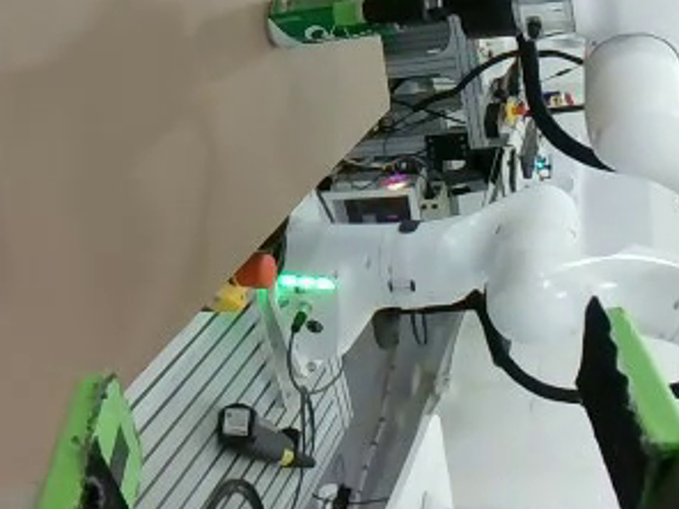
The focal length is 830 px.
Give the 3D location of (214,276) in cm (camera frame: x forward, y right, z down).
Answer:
(69.9, -10.5, 1.9)

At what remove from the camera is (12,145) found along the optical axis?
18.21 inches

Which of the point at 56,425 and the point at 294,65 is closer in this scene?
the point at 56,425

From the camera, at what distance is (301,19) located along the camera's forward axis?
30.94 inches

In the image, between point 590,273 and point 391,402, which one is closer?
point 590,273

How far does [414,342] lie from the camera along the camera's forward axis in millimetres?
4409

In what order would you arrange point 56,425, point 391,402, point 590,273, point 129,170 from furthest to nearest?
point 391,402 > point 590,273 > point 129,170 > point 56,425

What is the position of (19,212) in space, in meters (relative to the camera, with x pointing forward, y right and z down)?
(0.472, -0.191, -0.022)

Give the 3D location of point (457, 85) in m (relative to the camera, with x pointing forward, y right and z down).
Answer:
(2.610, 0.382, -0.535)

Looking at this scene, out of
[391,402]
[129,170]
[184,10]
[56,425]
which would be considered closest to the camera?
[56,425]

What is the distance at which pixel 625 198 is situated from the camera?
291.8cm

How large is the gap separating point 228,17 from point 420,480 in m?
0.920

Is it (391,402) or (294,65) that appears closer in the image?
(294,65)

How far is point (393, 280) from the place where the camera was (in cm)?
105.0

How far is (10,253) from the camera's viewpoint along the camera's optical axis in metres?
0.463

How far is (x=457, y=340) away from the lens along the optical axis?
4.727 m

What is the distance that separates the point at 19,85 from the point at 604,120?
479 millimetres

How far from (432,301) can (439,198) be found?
2113 millimetres

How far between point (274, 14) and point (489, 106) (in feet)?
6.716

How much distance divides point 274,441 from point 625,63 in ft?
2.059

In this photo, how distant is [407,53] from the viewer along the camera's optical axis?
2.739 meters

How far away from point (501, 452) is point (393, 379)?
2.127 feet

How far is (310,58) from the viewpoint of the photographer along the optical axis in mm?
898
